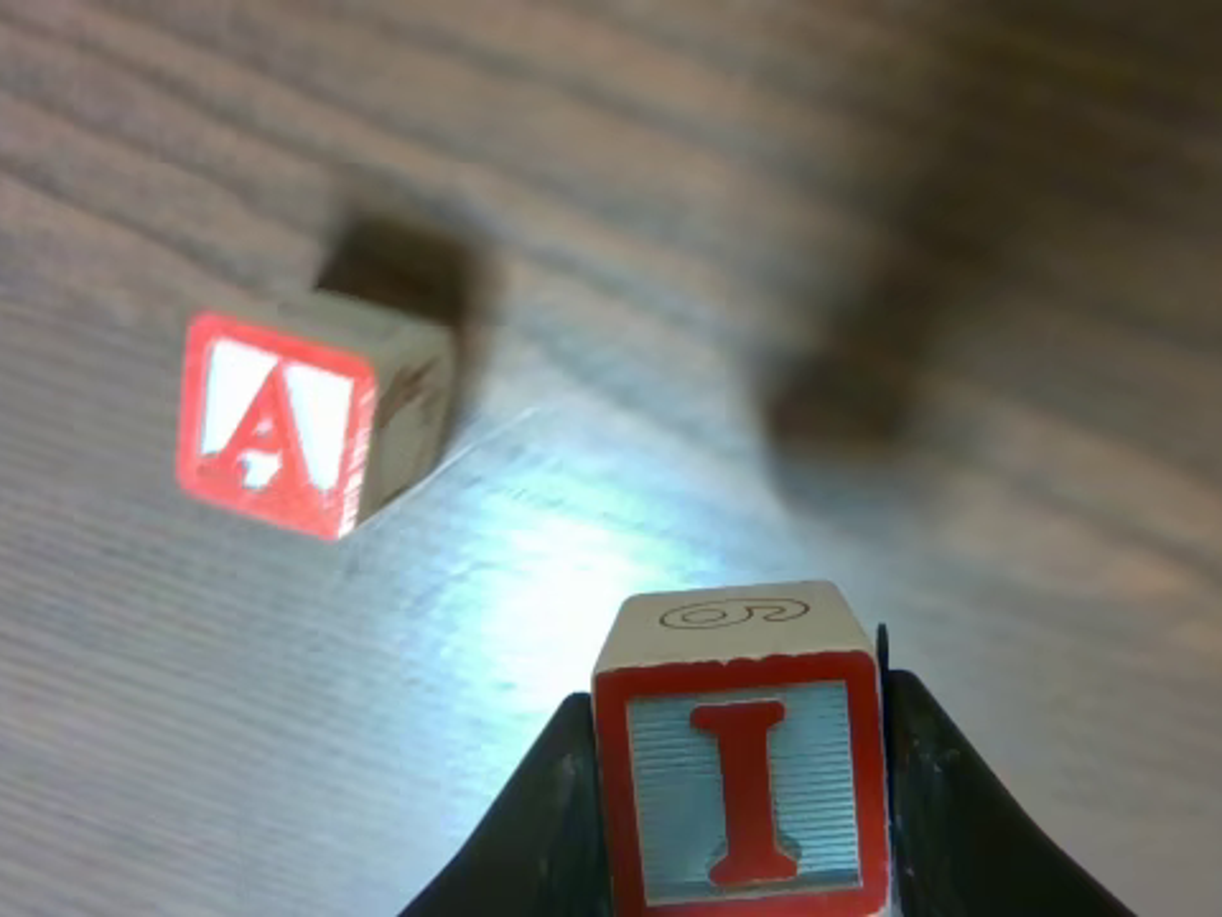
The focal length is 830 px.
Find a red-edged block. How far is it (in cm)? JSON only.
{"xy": [739, 734], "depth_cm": 8.3}
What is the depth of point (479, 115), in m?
0.137
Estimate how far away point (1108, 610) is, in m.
0.149
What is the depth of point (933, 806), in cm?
7.1
